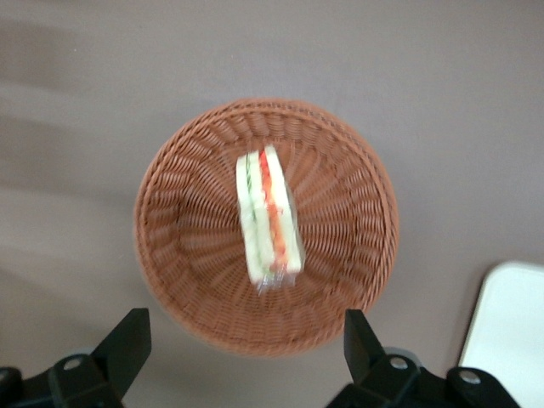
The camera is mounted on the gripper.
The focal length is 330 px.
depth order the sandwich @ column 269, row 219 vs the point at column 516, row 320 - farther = point at column 516, row 320
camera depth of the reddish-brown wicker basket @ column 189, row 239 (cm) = 40.8
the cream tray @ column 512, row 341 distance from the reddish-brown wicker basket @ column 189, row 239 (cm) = 44.7
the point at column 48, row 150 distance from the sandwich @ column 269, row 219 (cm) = 30.1
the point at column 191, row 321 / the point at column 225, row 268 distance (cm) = 7.3
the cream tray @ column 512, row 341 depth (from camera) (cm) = 43.9
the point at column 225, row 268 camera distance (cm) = 41.2
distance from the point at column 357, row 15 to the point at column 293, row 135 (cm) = 15.9
